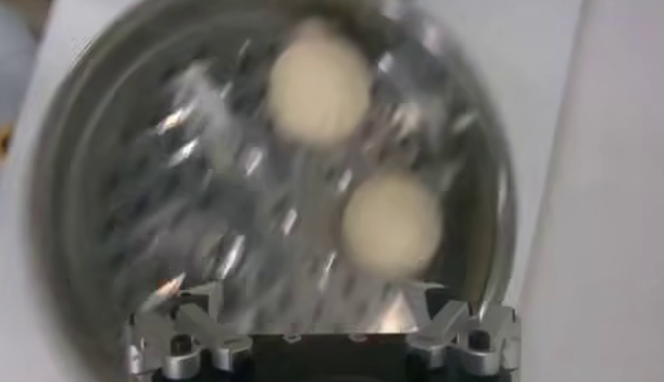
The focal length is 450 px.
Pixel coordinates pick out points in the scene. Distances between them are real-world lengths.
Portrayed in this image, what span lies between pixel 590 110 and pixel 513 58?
0.385 ft

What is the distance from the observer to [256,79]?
330 millimetres

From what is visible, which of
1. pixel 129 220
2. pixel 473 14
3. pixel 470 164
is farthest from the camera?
pixel 473 14

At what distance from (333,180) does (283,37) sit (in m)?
0.111

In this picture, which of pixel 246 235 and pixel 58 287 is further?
pixel 246 235

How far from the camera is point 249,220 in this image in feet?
1.080

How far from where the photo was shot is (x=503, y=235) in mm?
326

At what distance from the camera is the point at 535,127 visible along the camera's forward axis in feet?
1.909

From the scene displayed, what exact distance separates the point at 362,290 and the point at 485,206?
4.34 inches

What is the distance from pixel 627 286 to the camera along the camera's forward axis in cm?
57.9

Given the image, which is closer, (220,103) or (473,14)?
(220,103)

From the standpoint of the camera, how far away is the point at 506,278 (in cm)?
32.6

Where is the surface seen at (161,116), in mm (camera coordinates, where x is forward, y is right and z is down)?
(310, -121, -53)

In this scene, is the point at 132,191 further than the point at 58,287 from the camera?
Yes

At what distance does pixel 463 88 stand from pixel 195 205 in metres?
0.203

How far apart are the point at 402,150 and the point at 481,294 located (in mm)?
119

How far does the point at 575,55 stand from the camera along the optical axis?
1.976 feet

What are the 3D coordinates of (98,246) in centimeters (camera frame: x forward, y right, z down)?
(28.8, -15.6, 3.7)

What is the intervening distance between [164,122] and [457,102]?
0.676 feet

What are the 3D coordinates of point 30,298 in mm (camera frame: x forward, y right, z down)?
(407, -288, 103)

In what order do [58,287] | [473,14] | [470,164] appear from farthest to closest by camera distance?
[473,14] > [470,164] > [58,287]

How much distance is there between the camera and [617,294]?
575 millimetres

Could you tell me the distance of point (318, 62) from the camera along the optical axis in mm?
317
